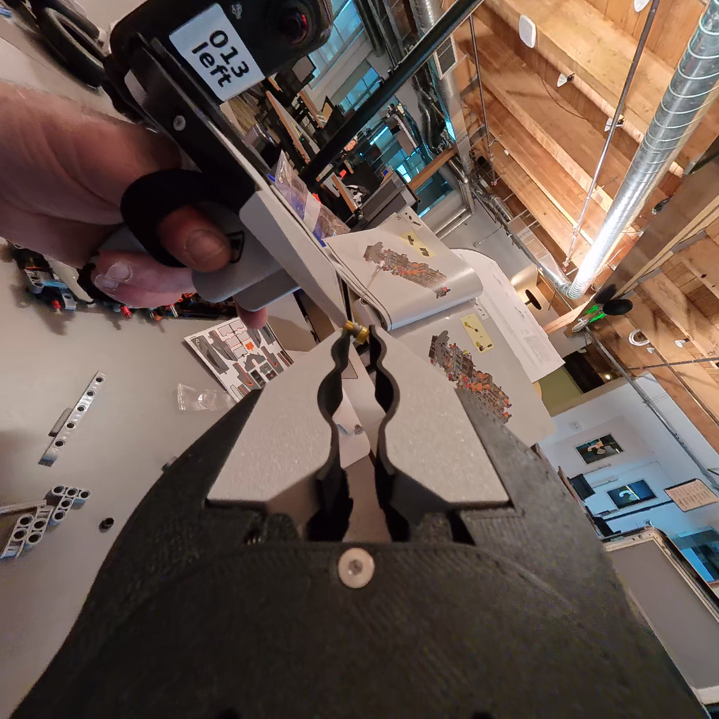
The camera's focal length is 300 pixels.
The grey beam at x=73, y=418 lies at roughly 0.244 m from the camera.
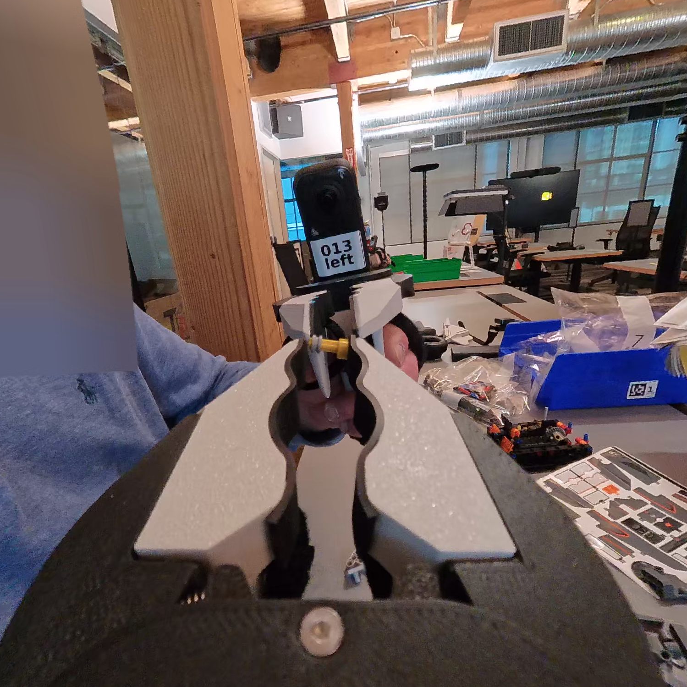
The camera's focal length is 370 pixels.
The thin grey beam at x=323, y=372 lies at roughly 0.197 m from the camera.
